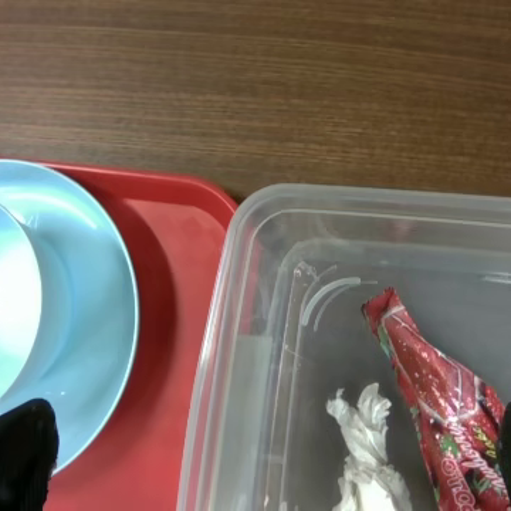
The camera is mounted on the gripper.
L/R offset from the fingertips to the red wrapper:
right: 82 millimetres
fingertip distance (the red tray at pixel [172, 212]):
191 millimetres
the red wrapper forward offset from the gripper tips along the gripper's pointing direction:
94 millimetres
